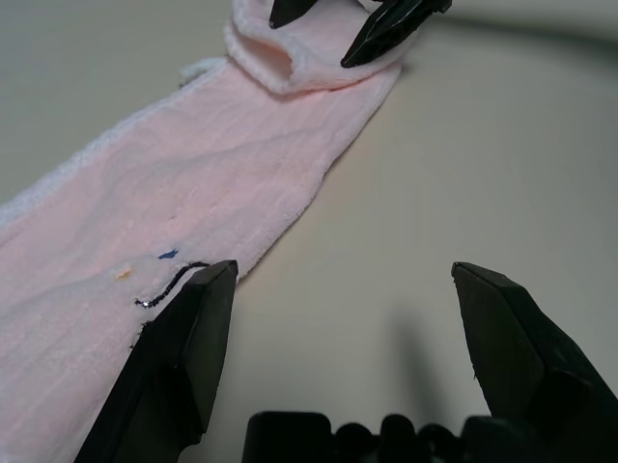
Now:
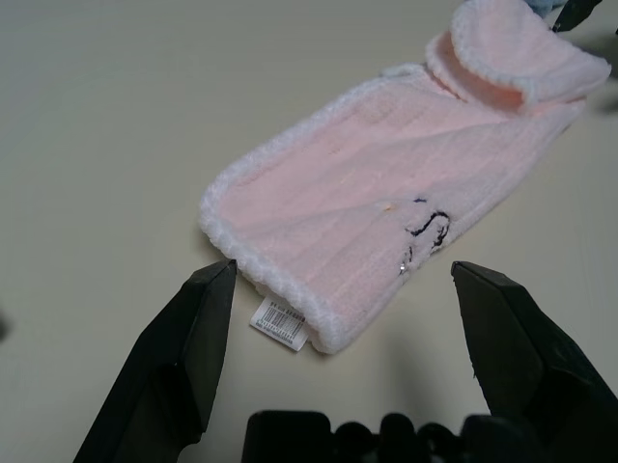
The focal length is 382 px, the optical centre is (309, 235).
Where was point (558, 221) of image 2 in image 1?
[464, 200]
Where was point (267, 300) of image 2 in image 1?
hidden
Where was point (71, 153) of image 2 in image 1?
out of view
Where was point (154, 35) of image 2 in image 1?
out of view
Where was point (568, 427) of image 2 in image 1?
on the gripper
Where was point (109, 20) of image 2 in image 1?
out of view
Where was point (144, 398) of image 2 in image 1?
on the gripper
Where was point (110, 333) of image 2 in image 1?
out of view
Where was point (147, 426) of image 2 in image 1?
on the gripper
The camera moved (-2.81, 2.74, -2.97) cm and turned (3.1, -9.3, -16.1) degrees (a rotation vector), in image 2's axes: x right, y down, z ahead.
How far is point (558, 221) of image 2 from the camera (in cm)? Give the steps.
Match in image 1: (464, 200)
Lens distortion: small
Without the rotation = (464, 200) rotated by (-3.1, 9.3, 16.1) degrees = (542, 276)
Disparity in y = 276 - 221 = 55 px
Pixels from centre = 276 - 235 = 41 px
Depth = (focal length * move down - pixels from centre * move ahead) / disparity = (382 * 2.74 - 41 * (-2.97)) / 55 = (1046.68 - (-121.77)) / 55 = 1168.45 / 55 = 21.2 cm
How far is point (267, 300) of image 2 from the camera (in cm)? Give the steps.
Match in image 1: hidden, so can't triangulate
Depth by eye ~ 16.3 cm
